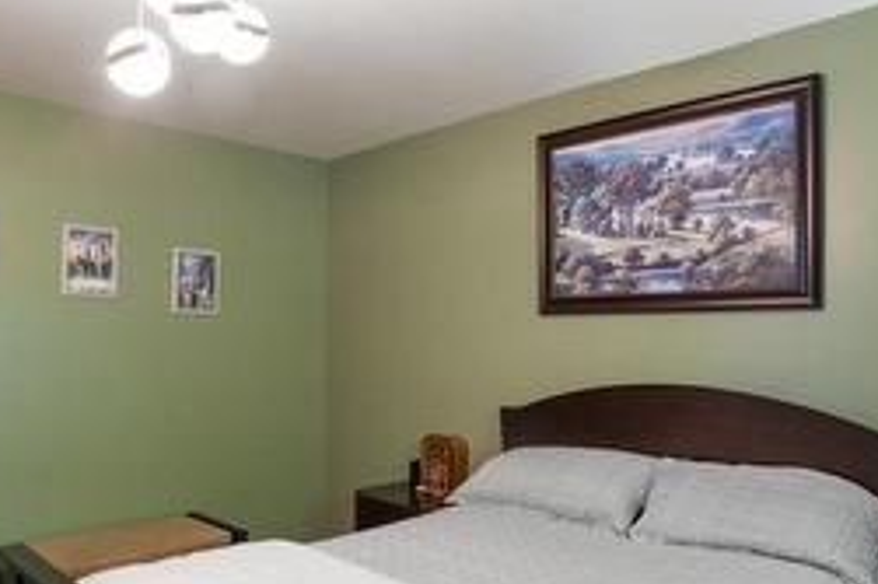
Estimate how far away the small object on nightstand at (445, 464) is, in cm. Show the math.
Edge pixels: (438, 432), (438, 503)
True size ≈ 32.3 cm
Size in the image = 503 - 432 = 71 px
Focal length ≈ 730 px
Depth = focal length × true size / size in the image = 730 × 32.3 / 71 = 332.1 cm
